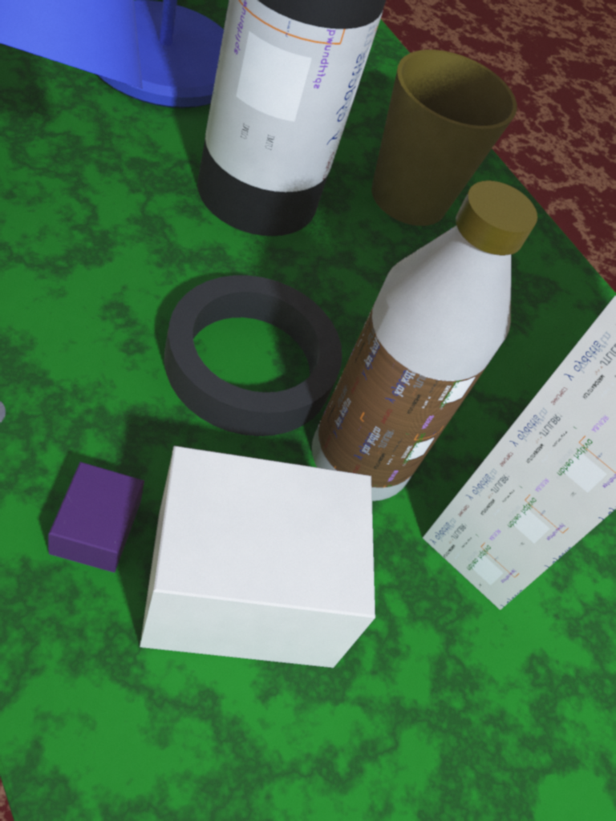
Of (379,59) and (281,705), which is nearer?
(281,705)

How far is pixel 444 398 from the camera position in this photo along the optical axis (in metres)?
0.389

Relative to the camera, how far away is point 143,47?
2.072 feet

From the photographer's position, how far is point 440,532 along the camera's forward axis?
44.6cm

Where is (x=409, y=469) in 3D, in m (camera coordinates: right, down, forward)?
(0.055, 0.032, 0.447)

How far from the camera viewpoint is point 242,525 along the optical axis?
1.184ft

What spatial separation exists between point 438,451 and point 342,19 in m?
0.251

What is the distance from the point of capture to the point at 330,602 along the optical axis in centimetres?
35.0

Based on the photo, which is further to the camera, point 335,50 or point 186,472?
point 335,50

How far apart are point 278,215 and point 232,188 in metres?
0.036

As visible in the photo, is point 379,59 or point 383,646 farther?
point 379,59

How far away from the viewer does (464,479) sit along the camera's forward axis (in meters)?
0.492

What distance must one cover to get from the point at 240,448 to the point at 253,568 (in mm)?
125

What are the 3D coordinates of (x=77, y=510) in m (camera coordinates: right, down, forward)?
(-0.111, 0.048, 0.394)

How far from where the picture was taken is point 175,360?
0.460 meters

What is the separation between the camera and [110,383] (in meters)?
0.469

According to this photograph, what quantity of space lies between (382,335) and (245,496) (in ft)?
0.317
